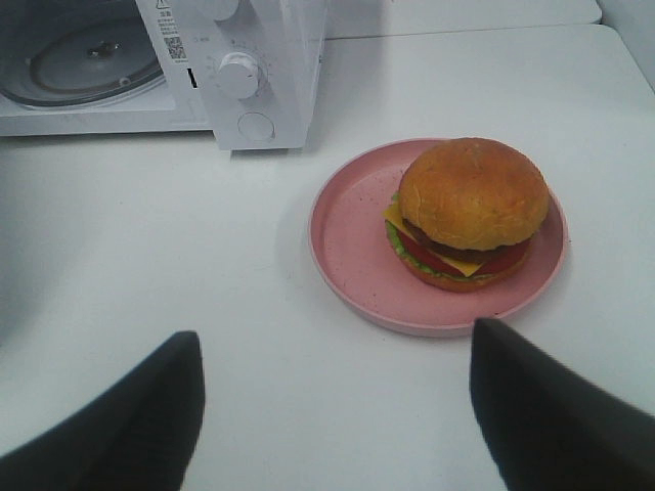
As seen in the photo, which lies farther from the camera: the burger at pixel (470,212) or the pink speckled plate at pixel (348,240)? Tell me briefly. The pink speckled plate is the more distant one.
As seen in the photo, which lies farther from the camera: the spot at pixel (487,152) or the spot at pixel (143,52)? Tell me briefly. The spot at pixel (143,52) is the more distant one.
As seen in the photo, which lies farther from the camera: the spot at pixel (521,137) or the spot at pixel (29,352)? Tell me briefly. The spot at pixel (521,137) is the more distant one.
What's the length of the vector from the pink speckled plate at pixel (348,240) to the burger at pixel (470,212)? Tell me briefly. Looks like 5.2 inches.
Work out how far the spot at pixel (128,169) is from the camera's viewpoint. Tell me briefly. Depth: 21.6 inches.
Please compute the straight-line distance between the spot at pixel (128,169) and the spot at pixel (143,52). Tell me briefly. That's roughly 5.5 inches.
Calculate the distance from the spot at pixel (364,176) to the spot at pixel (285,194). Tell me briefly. Roughly 3.2 inches in a straight line.
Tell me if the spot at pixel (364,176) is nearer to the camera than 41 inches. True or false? true
